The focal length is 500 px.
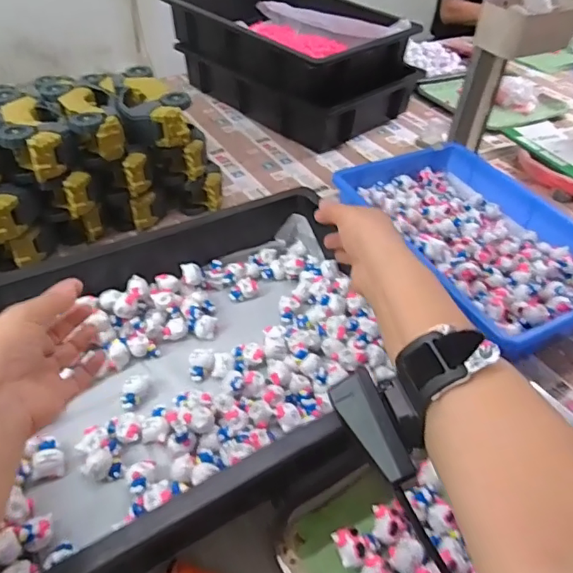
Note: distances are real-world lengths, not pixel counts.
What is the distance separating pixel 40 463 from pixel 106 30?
183.9 cm

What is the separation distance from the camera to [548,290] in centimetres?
60.5

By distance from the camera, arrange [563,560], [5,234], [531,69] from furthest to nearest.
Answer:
[531,69] → [5,234] → [563,560]

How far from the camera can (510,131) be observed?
923 millimetres

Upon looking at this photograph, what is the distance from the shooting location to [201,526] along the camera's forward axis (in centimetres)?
44.4

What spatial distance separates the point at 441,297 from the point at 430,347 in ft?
0.18

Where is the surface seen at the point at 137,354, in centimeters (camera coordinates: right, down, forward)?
(-15.6, 6.8, 53.3)

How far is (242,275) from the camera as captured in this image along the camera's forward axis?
2.034 feet

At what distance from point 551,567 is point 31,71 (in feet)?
6.97

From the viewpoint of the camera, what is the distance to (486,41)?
704 millimetres

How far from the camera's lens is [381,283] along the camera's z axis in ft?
1.16

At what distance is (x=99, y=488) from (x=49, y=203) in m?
0.35

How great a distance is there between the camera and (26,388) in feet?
0.94

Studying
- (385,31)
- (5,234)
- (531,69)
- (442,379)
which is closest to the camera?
(442,379)

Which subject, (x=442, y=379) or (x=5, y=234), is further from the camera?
(x=5, y=234)

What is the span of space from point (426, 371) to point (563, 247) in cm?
47.5

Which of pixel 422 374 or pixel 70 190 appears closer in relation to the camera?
pixel 422 374

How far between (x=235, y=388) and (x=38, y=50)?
1.84 metres

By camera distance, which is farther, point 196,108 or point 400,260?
point 196,108

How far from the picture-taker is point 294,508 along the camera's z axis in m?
0.42

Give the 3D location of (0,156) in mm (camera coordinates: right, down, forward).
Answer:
(-326, -150, 560)

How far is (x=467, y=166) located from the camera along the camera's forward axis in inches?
31.19

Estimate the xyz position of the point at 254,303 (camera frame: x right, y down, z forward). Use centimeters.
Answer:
(-3.7, 1.8, 60.3)
